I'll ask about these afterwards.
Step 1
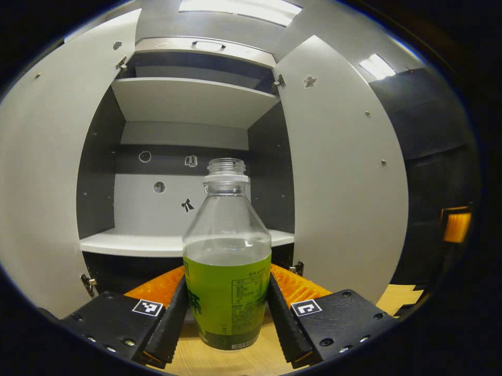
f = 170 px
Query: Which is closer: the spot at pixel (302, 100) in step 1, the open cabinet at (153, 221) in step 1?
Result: spot at pixel (302, 100) in step 1
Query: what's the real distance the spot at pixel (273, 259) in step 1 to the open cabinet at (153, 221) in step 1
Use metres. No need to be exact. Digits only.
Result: 0.39
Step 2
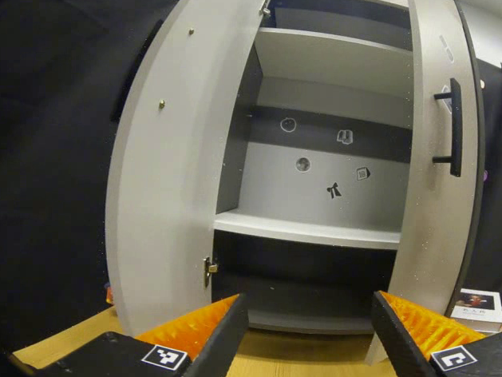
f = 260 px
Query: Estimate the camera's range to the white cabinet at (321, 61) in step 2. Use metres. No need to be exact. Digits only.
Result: 0.52
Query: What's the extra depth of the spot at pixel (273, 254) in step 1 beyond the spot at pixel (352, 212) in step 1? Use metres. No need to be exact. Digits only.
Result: 0.19
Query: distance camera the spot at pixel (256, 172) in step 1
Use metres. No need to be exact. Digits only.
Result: 0.56
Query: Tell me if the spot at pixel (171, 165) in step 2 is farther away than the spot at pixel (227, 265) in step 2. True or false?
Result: False.
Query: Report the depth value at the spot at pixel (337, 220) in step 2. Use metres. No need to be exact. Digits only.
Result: 0.64
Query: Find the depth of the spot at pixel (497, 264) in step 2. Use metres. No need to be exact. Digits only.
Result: 0.75
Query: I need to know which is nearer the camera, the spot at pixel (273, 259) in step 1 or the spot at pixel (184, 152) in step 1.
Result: spot at pixel (273, 259) in step 1
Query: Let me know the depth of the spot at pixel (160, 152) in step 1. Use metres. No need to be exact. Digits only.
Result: 0.47
